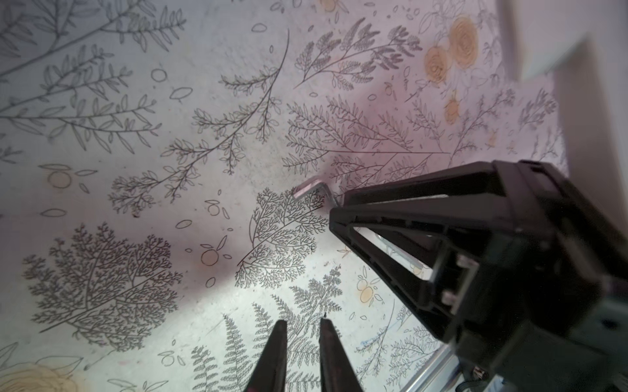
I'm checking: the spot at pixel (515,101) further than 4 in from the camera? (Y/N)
Y
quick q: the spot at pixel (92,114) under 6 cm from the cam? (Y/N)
N
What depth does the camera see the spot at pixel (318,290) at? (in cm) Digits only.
15.6
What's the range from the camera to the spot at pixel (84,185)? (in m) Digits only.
0.100
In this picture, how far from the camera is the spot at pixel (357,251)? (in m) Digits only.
0.129
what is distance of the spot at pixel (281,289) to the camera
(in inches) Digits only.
5.7
